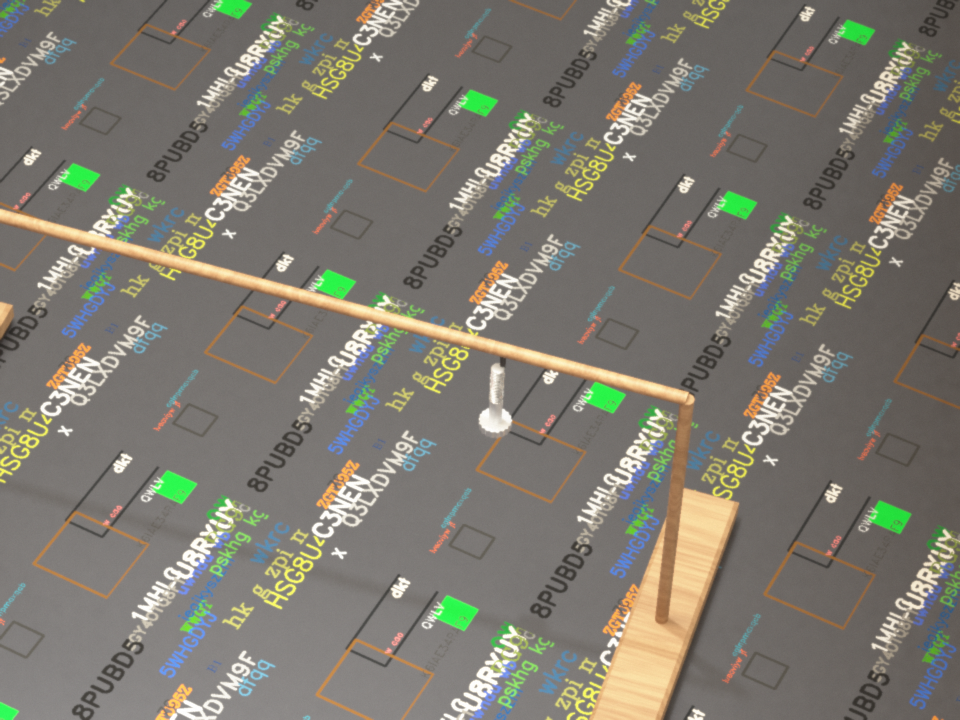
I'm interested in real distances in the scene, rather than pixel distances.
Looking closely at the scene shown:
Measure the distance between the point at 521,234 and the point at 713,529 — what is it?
0.22m

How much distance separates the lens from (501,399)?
1409 mm

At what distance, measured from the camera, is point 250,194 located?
1679mm

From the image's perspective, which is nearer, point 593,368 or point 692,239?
point 593,368

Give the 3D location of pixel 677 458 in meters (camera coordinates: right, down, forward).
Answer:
(0.085, 0.042, 1.400)

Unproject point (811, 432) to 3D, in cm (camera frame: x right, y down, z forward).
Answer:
(16.1, 3.5, 158.2)

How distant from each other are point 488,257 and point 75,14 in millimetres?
284

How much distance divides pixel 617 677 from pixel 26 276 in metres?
0.38

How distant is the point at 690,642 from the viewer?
149.1cm

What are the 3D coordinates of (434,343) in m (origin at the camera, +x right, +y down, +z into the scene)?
(-0.022, -0.008, 1.614)

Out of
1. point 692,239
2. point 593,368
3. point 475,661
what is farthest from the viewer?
point 692,239

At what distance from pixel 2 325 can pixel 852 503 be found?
42.3cm

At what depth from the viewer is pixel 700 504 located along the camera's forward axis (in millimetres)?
1535

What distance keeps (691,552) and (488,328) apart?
176 mm

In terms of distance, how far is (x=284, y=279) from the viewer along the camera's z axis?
1.64m

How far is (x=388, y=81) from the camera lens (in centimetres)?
173.8

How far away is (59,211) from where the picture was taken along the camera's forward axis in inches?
65.62

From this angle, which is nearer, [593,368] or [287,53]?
[593,368]

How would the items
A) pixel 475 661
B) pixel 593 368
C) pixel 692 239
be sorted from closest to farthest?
1. pixel 593 368
2. pixel 475 661
3. pixel 692 239

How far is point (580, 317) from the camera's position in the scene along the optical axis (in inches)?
64.11

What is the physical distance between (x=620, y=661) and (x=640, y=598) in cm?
3.7

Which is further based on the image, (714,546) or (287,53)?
(287,53)

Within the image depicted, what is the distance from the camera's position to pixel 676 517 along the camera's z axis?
1429 mm
